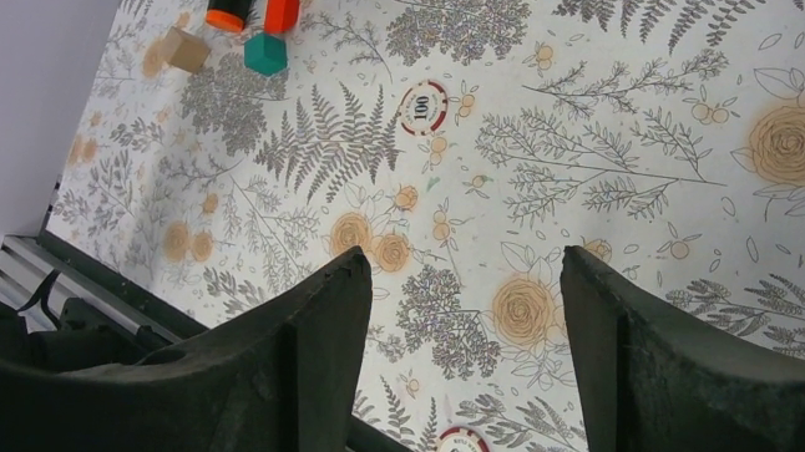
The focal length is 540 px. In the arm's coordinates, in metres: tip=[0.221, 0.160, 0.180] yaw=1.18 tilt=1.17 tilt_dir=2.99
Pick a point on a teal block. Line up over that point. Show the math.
Teal block: pixel (263, 49)
Where the gripper would land: (628, 288)
Gap right in the picture ≈ -0.283 m
Gap up in the picture ≈ 0.209 m
Picture right, in the arm's axes = (cos(yaw), sin(yaw)) = (cos(1.18), sin(1.18)) = (0.381, 0.925)
Picture up, in the arm's axes = (-sin(yaw), cos(yaw)) = (-0.925, 0.381)
Move = gap right * picture right + gap up * picture up = -0.283 * (0.381, 0.925) + 0.209 * (-0.925, 0.381) = (-0.301, -0.182) m
Target = tip + move = (0.221, 0.160) + (-0.301, -0.182) = (-0.080, -0.022) m
Length of the move = sqrt((-0.301)^2 + (-0.182)^2) = 0.352 m
Lined up before moving (within 0.02 m)? 0.352 >= 0.02, so no
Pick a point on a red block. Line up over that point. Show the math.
Red block: pixel (282, 10)
Where the gripper would land: (628, 288)
Gap right in the picture ≈ -0.273 m
Gap up in the picture ≈ 0.246 m
Picture right, in the arm's axes = (cos(yaw), sin(yaw)) = (cos(1.18), sin(1.18)) = (0.381, 0.925)
Picture up, in the arm's axes = (-sin(yaw), cos(yaw)) = (-0.925, 0.381)
Move = gap right * picture right + gap up * picture up = -0.273 * (0.381, 0.925) + 0.246 * (-0.925, 0.381) = (-0.332, -0.159) m
Target = tip + move = (0.221, 0.160) + (-0.332, -0.159) = (-0.111, 0.001) m
Length of the move = sqrt((-0.332)^2 + (-0.159)^2) = 0.368 m
Lined up before moving (within 0.02 m)? 0.368 >= 0.02, so no
